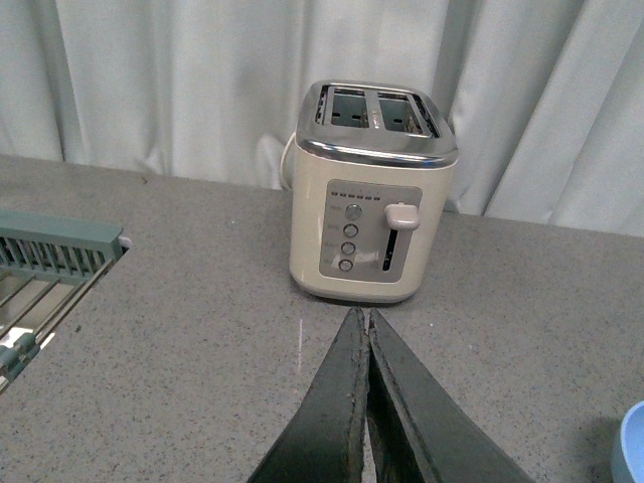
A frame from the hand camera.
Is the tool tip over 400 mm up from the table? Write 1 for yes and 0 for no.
0
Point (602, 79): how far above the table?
222 mm
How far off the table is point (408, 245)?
93 mm
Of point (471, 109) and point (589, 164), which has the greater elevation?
point (471, 109)
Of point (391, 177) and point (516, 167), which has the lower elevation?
point (516, 167)
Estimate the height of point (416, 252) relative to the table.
82 mm
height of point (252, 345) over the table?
0 mm
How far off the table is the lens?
301 mm
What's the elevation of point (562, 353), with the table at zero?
0 mm
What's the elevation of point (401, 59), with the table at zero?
220 mm
